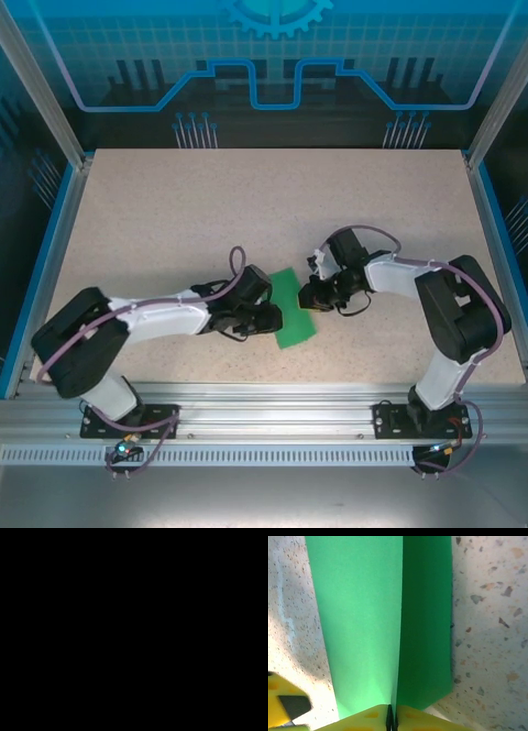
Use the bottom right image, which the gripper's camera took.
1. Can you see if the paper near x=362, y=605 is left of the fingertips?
Yes
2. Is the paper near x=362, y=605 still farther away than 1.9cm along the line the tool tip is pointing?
Yes
